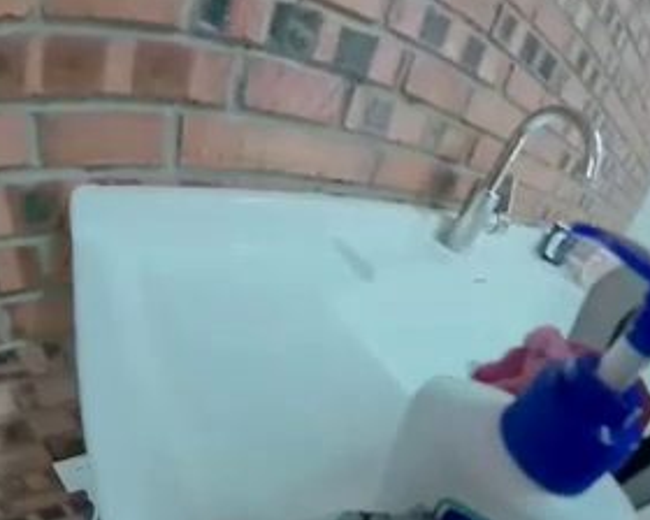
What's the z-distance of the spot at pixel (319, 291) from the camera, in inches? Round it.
13in
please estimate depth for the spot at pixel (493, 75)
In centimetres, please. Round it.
48cm
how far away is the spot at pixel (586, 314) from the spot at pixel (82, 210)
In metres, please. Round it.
0.37m
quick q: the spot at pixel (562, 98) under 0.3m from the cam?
nope
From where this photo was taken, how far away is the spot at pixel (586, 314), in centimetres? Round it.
13cm
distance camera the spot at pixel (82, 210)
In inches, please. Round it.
11in
